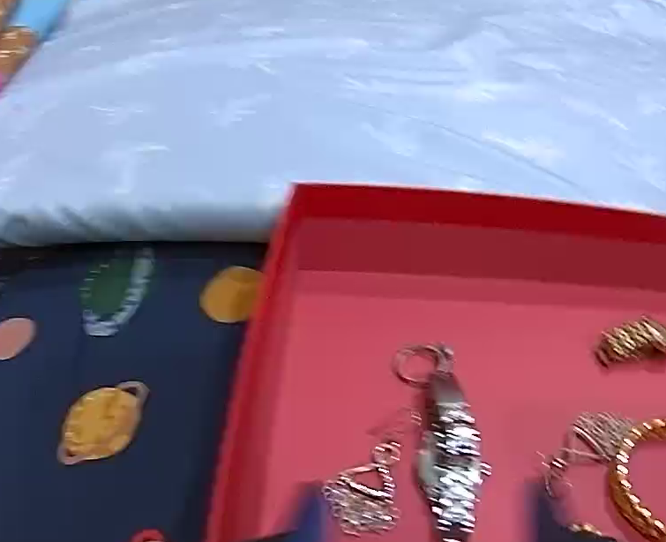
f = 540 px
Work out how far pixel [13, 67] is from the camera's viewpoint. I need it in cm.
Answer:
about 42.0 centimetres
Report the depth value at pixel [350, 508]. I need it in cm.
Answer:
about 16.8 centimetres
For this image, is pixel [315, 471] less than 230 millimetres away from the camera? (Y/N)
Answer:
Y
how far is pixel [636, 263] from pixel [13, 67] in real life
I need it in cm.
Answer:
about 52.3 centimetres
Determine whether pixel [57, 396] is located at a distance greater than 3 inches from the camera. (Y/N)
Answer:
Y
